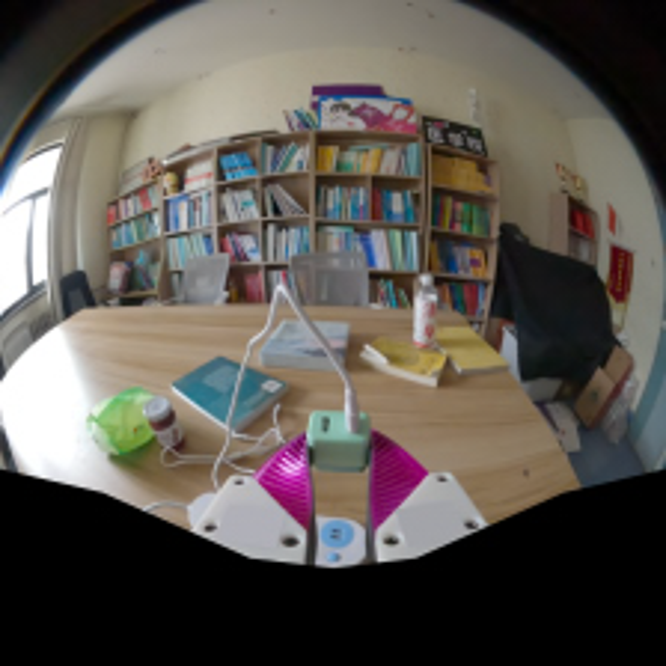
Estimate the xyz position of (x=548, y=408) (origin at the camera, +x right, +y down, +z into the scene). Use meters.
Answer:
(1.601, 0.569, 1.350)

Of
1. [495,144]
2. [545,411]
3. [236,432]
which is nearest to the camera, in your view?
[236,432]

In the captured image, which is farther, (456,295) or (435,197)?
(456,295)

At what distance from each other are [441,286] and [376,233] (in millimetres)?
668

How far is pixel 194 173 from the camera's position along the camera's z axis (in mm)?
1724

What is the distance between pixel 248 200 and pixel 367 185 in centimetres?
91.8

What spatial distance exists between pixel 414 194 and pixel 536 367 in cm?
151.6

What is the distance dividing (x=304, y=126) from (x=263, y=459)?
2.090 m

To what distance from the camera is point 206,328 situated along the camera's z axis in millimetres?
871

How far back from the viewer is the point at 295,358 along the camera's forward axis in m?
0.625

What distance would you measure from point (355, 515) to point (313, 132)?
81.89 inches

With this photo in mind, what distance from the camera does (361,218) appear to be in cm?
176.7

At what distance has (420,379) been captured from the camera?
573 mm

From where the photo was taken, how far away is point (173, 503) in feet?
0.882

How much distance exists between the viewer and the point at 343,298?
1564mm

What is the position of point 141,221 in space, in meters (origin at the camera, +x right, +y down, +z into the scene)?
(-1.988, -1.147, 1.927)

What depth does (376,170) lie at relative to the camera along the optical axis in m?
1.636

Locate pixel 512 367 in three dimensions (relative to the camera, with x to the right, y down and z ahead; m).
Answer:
(1.396, 0.270, 1.658)

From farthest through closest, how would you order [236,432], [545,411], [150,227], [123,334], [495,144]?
1. [150,227]
2. [495,144]
3. [545,411]
4. [123,334]
5. [236,432]

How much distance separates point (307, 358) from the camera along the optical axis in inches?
24.42

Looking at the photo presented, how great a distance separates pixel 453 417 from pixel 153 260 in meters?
2.791

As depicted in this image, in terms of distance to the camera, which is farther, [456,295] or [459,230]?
[456,295]

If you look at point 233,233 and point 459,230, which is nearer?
point 459,230
